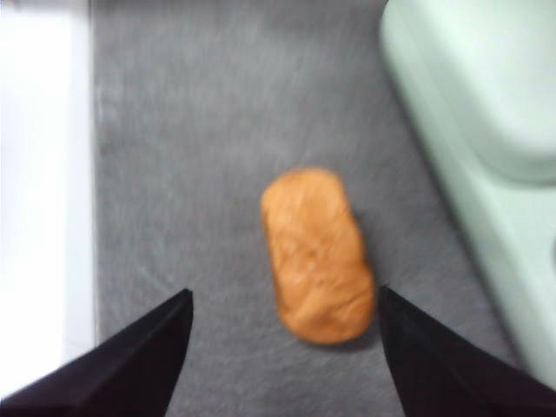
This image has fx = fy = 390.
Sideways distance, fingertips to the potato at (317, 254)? That's 1.4 centimeters to the right.
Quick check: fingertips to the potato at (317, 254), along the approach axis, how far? 5.8 centimeters in the pointing direction.
